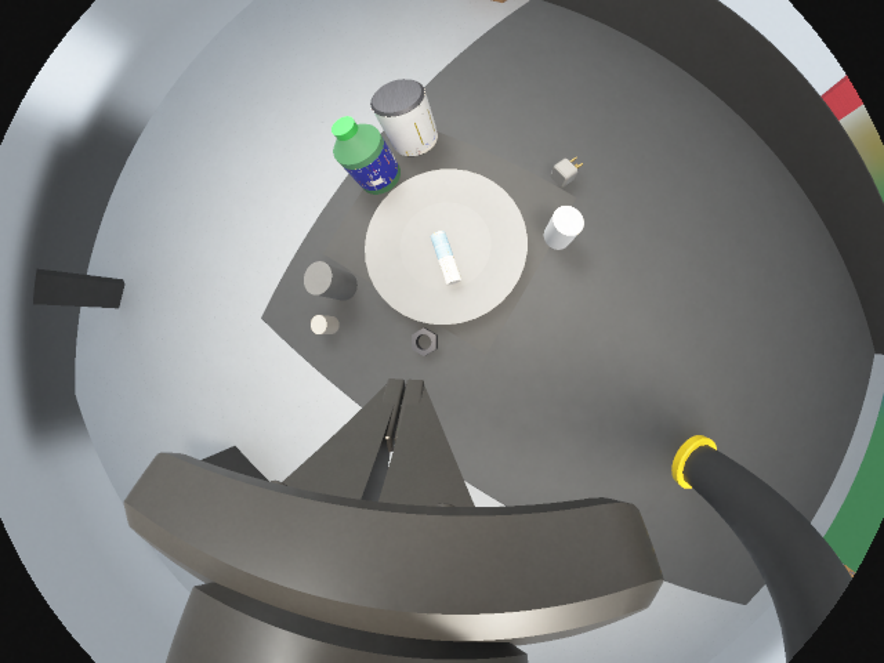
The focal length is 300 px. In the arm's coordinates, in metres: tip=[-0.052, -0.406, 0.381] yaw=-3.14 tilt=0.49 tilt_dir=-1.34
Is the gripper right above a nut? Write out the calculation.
Nut: pixel (416, 344)
Spot straight below the gripper: (463, 347)
Gap right in the image ~ -0.061 m
Gap up in the image ~ 0.002 m
Image right, in the arm's axes = (cos(yaw), sin(yaw)) = (cos(-3.14), sin(-3.14)) = (-1.000, -0.002)
Image up, in the arm's axes = (-sin(yaw), cos(yaw)) = (0.002, -1.000)
Move = gap right * image right + gap up * image up = -0.061 * (-1.000, -0.002) + 0.002 * (0.002, -1.000) = (0.061, -0.002) m
Goal = tip + move = (-0.052, -0.406) + (0.061, -0.002) = (0.009, -0.408) m
Distance to move = sqrt(0.061**2 + (-0.002)**2) = 0.061 m
Lined up (within 0.02 m)? 0.061 >= 0.02, so no
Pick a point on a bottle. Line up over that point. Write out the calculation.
Bottle: pixel (365, 155)
Spot straight below the gripper: (463, 347)
Gap right in the image ~ -0.116 m
Gap up in the image ~ 0.234 m
Image right, in the arm's axes = (cos(yaw), sin(yaw)) = (cos(-3.14), sin(-3.14)) = (-1.000, -0.002)
Image up, in the arm's axes = (-sin(yaw), cos(yaw)) = (0.002, -1.000)
Move = gap right * image right + gap up * image up = -0.116 * (-1.000, -0.002) + 0.234 * (0.002, -1.000) = (0.116, -0.234) m
Goal = tip + move = (-0.052, -0.406) + (0.116, -0.234) = (0.064, -0.640) m
Distance to move = sqrt(0.116**2 + (-0.234)**2) = 0.261 m
Already lined up (within 0.02 m)? 0.261 >= 0.02, so no
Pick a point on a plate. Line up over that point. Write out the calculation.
Plate: pixel (471, 239)
Spot straight below the gripper: (463, 347)
Gap right in the image ~ 0.008 m
Gap up in the image ~ 0.145 m
Image right, in the arm's axes = (cos(yaw), sin(yaw)) = (cos(-3.14), sin(-3.14)) = (-1.000, -0.002)
Image up, in the arm's axes = (-sin(yaw), cos(yaw)) = (0.002, -1.000)
Move = gap right * image right + gap up * image up = 0.008 * (-1.000, -0.002) + 0.145 * (0.002, -1.000) = (-0.008, -0.145) m
Goal = tip + move = (-0.052, -0.406) + (-0.008, -0.145) = (-0.060, -0.551) m
Distance to move = sqrt((-0.008)**2 + (-0.145)**2) = 0.145 m
Already lined up (within 0.02 m)? 0.145 >= 0.02, so no
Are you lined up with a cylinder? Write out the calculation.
Cylinder: pixel (329, 282)
Spot straight below the gripper: (463, 347)
Gap right in the image ~ -0.159 m
Gap up in the image ~ 0.076 m
Image right, in the arm's axes = (cos(yaw), sin(yaw)) = (cos(-3.14), sin(-3.14)) = (-1.000, -0.002)
Image up, in the arm's axes = (-sin(yaw), cos(yaw)) = (0.002, -1.000)
Move = gap right * image right + gap up * image up = -0.159 * (-1.000, -0.002) + 0.076 * (0.002, -1.000) = (0.159, -0.076) m
Goal = tip + move = (-0.052, -0.406) + (0.159, -0.076) = (0.107, -0.482) m
Distance to move = sqrt(0.159**2 + (-0.076)**2) = 0.176 m
Lined up (within 0.02 m)? 0.176 >= 0.02, so no
